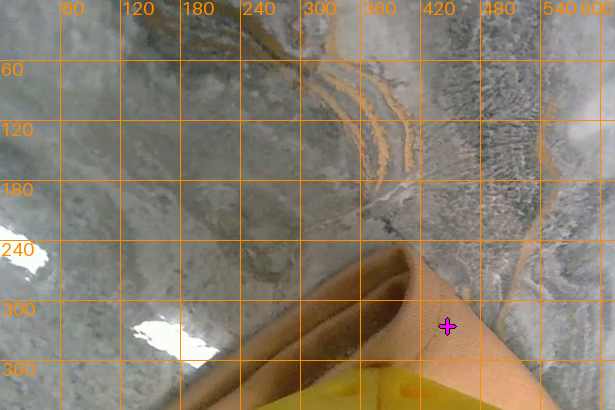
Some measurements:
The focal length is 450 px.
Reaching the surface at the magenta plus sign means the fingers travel 1.4 cm right, 1.2 cm up and 0.6 cm forward.
